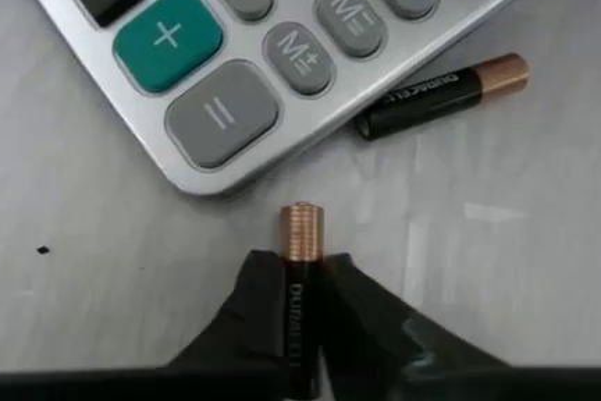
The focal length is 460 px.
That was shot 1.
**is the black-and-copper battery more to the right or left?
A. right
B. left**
A.

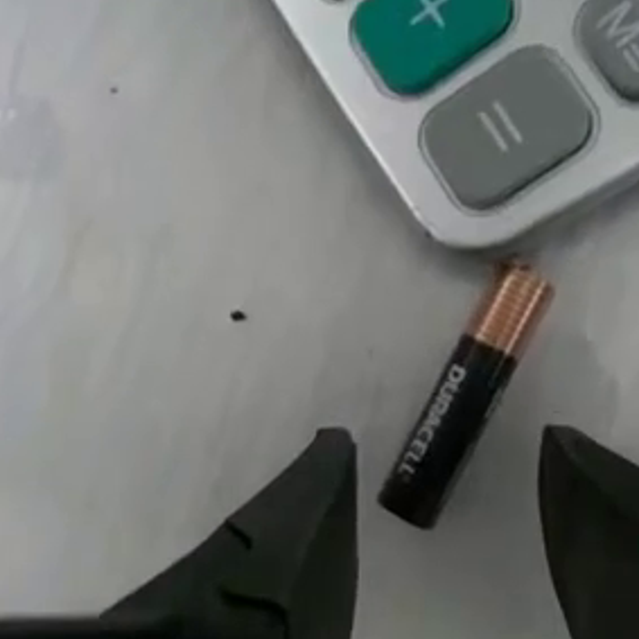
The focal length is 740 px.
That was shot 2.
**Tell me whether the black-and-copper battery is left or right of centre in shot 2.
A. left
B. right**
B.

